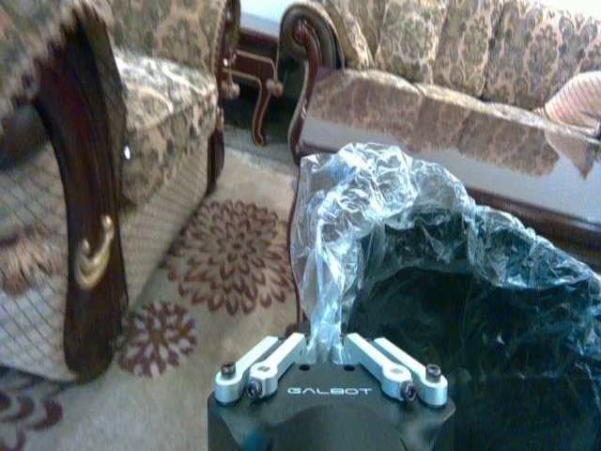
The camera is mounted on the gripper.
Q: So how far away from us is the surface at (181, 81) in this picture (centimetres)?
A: It's 94.2 cm away.
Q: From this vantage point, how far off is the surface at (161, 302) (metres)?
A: 0.945 m or so.
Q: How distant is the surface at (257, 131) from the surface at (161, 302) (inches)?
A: My estimate is 46.3 in.
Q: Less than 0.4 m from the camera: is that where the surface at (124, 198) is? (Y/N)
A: N.
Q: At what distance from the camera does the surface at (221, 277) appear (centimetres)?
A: The camera is 107.1 cm from the surface at (221, 277).
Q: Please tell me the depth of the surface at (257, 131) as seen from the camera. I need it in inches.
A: About 75.8 in.
